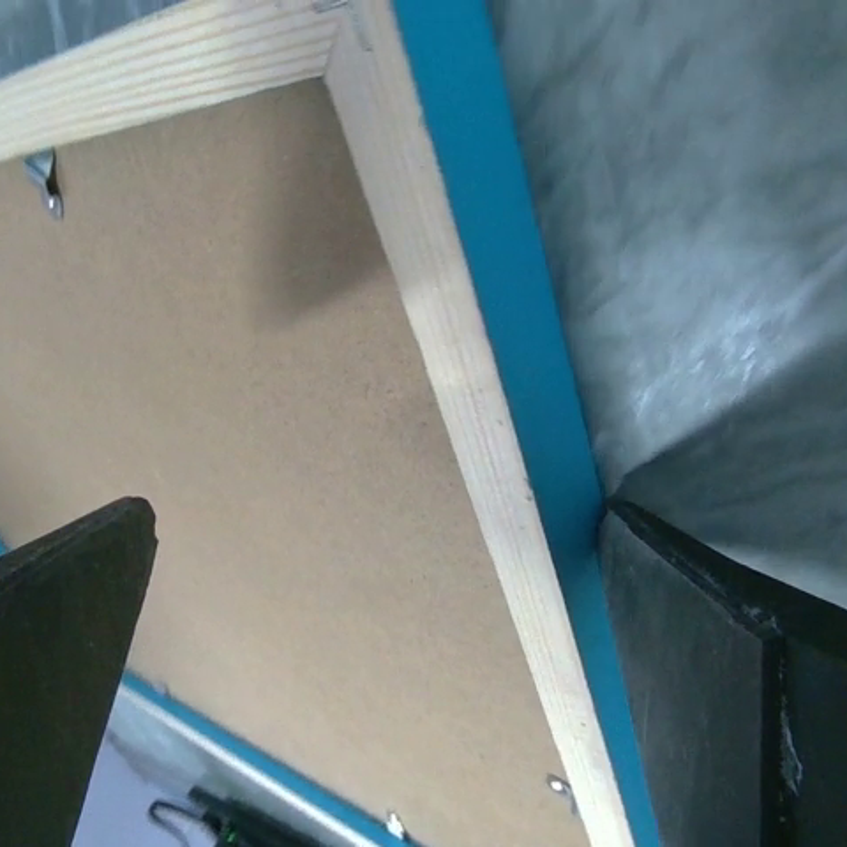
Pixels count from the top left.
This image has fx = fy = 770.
Quick one: fingertip distance to the metal clip at pixel (44, 159) (millimetres)? Answer: I estimate 121 millimeters.
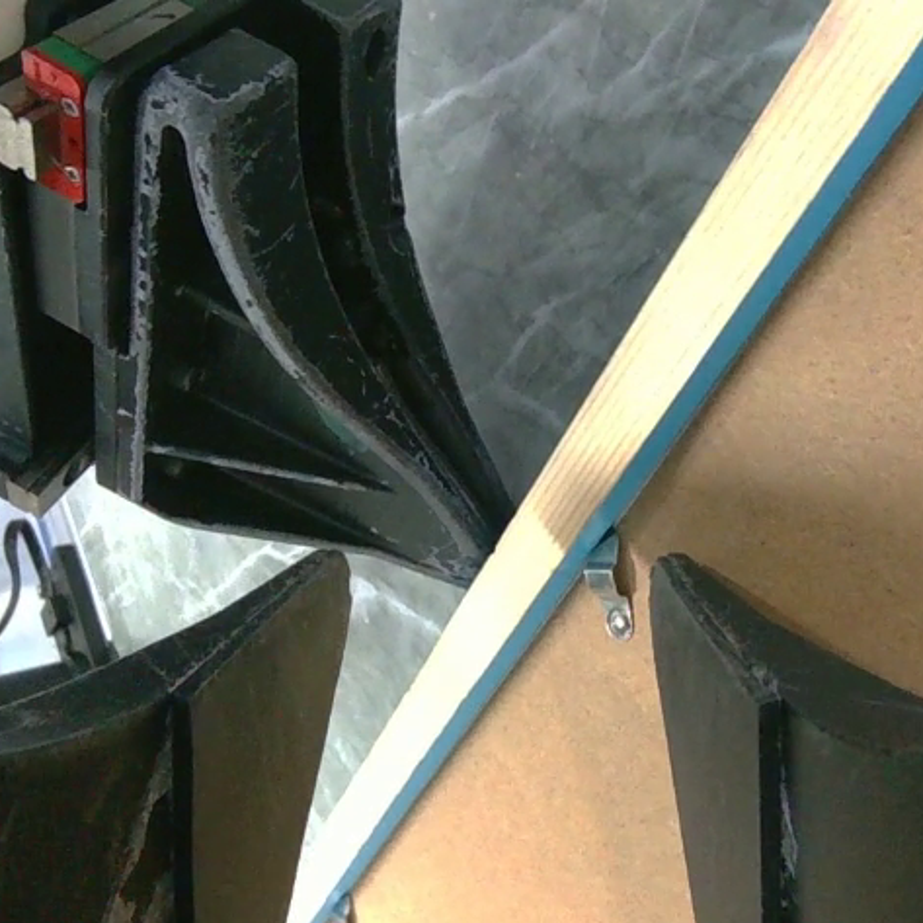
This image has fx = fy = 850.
Quick one: fingertip distance to the small metal clip at pixel (600, 564) (millimetres)? Answer: I estimate 21 millimeters.
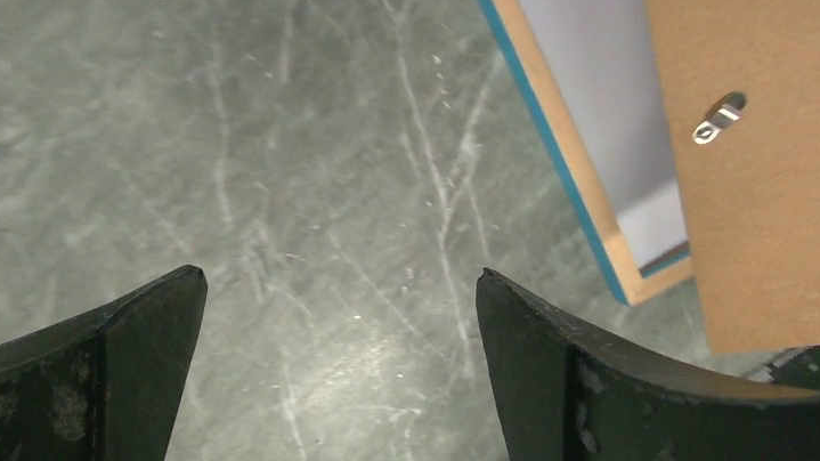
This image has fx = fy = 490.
Quick one: fingertip distance to the small silver clip at pixel (723, 113) (millimetres)? Answer: I estimate 161 millimeters.
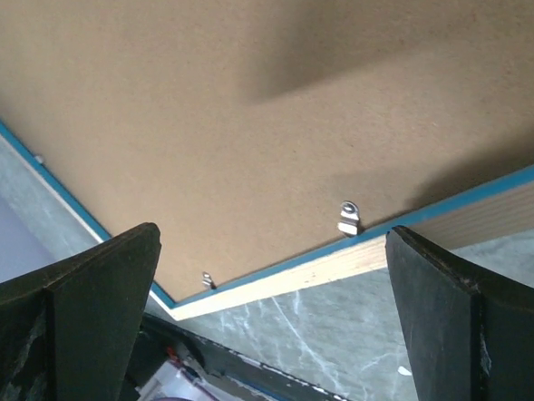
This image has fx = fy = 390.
Quick one: fingertip distance to the small metal clip at pixel (349, 226) (millimetres)? Answer: I estimate 48 millimeters.
